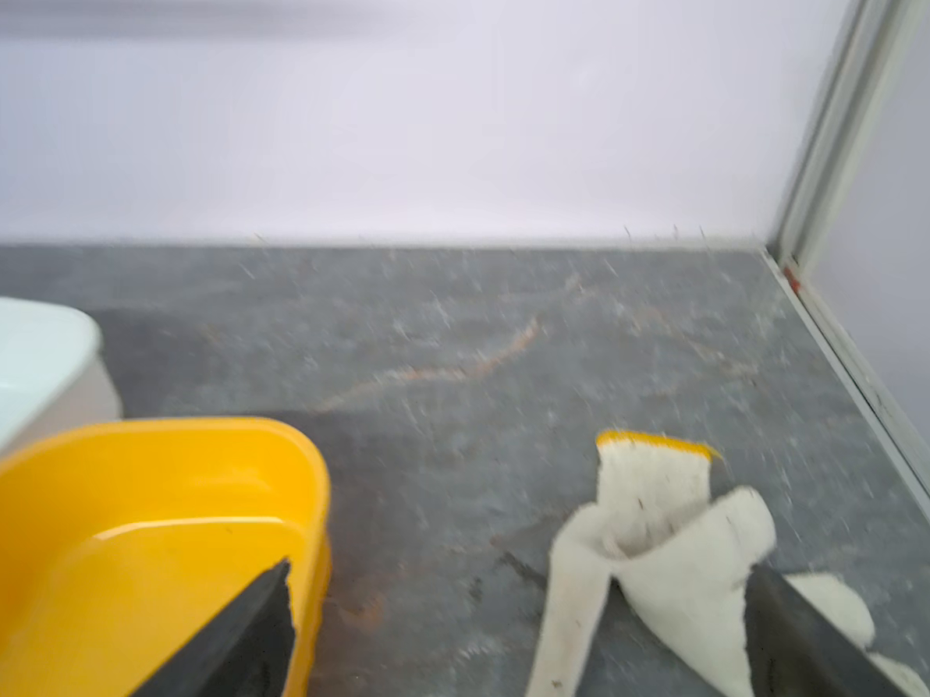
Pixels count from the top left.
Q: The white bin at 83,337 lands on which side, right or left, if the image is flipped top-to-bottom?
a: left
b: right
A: a
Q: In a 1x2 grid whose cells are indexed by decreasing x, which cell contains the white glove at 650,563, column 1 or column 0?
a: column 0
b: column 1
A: a
